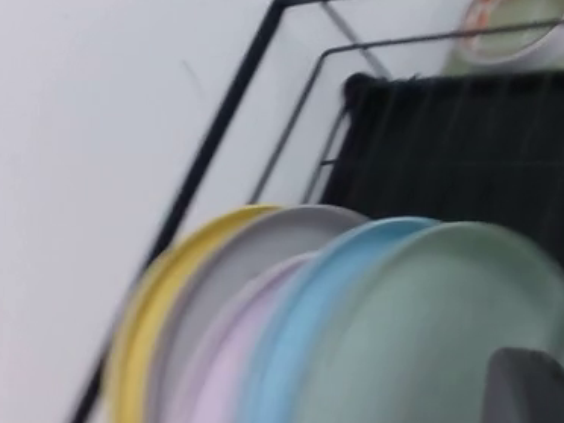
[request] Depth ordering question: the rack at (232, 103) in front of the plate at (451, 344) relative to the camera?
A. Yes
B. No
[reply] B
